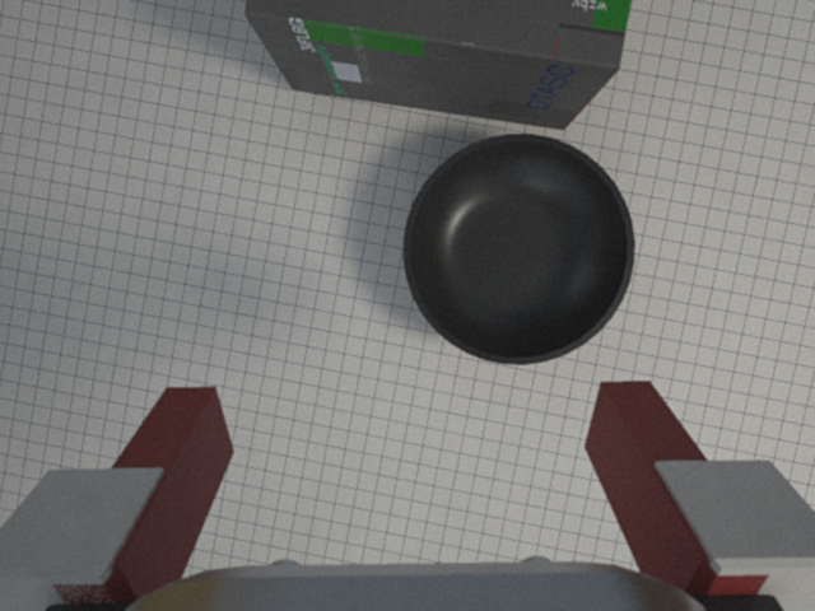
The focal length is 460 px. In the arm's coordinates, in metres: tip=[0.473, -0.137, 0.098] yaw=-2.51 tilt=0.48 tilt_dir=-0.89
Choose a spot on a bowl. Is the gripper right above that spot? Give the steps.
Bowl: pixel (518, 248)
Going straight down, the gripper lands at: (413, 359)
Offset right in the picture ≈ 0.048 m
Offset up in the picture ≈ 0.049 m
Picture right, in the arm's axes = (cos(yaw), sin(yaw)) = (cos(-2.51), sin(-2.51)) = (-0.807, -0.590)
Picture up, in the arm's axes = (-sin(yaw), cos(yaw)) = (0.590, -0.807)
Move = offset right · picture right + offset up · picture up = 0.048 · (-0.807, -0.590) + 0.049 · (0.590, -0.807) = (-0.010, -0.068) m
Target = tip + move = (0.473, -0.137) + (-0.010, -0.068) = (0.463, -0.205) m
Distance to move = √((-0.010)² + (-0.068)²) = 0.069 m
Lined up (within 0.02 m)? 0.069 ≥ 0.02, so no
